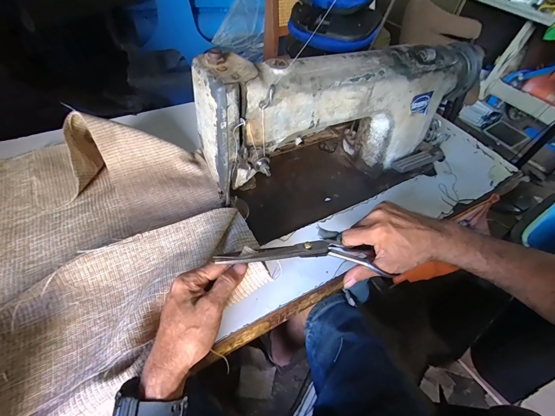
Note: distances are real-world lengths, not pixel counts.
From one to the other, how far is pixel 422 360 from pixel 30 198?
1.342 meters

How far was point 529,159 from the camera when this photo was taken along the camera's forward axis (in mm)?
2067

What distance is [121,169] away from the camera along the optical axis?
48.9cm

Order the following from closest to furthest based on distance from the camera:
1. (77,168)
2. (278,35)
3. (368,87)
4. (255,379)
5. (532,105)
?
1. (368,87)
2. (77,168)
3. (255,379)
4. (278,35)
5. (532,105)

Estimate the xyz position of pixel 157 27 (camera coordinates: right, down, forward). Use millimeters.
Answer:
(-605, -908, 1413)

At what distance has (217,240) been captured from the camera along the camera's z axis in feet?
1.359

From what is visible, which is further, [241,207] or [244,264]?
[241,207]

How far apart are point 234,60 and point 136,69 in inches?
69.68

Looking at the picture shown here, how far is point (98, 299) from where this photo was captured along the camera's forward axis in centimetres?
35.9

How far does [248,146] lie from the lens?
1.135 ft

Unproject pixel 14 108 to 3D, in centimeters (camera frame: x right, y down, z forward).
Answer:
(-70.5, -26.7, 75.1)

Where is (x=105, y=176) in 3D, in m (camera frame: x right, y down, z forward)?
(-0.306, -0.056, 0.500)

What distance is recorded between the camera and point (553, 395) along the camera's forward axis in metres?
1.028

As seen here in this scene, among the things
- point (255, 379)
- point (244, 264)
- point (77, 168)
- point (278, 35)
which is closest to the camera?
point (244, 264)

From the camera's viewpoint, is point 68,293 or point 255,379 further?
point 255,379

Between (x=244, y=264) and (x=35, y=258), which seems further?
(x=35, y=258)

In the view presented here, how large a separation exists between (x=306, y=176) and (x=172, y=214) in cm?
25.5

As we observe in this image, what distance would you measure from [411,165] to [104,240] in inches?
20.73

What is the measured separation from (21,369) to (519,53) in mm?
3005

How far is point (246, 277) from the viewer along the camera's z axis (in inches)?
13.53

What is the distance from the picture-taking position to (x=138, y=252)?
1.287 feet

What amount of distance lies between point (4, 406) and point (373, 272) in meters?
0.424

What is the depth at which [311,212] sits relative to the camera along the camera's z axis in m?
0.489
